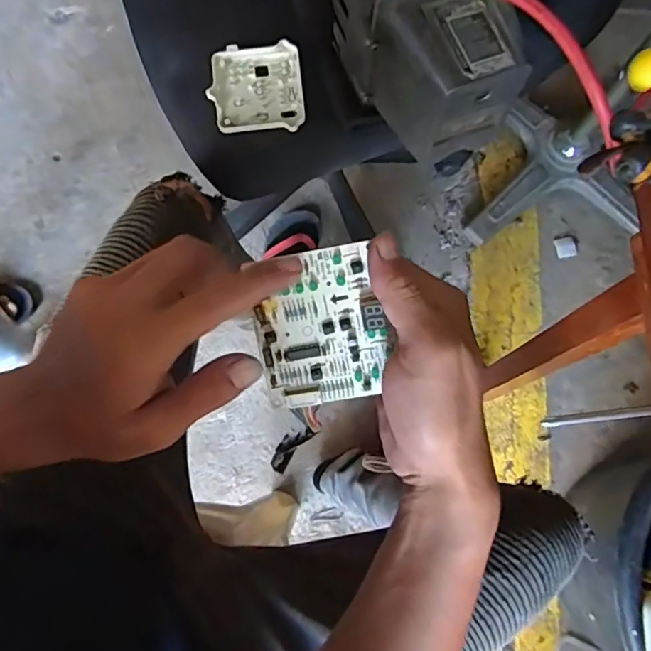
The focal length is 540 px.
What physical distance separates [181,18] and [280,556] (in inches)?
25.26

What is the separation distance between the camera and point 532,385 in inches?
42.28

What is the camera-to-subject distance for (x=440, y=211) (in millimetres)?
1170

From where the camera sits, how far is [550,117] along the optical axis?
3.851 ft

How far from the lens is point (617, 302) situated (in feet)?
1.748

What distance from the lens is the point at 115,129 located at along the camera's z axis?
3.947 feet

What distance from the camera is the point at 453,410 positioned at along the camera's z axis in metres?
0.261

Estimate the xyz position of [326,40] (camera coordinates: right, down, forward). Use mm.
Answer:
(1, -340, 641)

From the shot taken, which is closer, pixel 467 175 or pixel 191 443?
pixel 191 443

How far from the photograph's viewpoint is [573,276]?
112.4cm

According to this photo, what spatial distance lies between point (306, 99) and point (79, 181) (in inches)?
29.82

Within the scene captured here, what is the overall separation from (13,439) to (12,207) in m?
1.028

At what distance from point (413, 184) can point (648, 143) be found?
883 mm

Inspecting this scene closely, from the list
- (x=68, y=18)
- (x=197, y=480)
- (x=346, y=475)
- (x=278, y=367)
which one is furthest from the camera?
(x=68, y=18)

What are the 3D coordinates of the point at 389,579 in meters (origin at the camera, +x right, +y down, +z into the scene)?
(0.036, 0.141, 0.300)

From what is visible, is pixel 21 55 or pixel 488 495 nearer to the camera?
pixel 488 495

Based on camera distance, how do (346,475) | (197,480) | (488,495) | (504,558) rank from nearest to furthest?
1. (488,495)
2. (504,558)
3. (346,475)
4. (197,480)

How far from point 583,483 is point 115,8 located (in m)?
1.428

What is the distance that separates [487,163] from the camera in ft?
3.939

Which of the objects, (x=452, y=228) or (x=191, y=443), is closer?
(x=191, y=443)

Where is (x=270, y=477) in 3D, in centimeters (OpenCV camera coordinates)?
(-10.4, 28.7, 102.1)

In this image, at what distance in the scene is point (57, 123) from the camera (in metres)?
1.216

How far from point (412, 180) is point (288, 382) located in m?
0.966
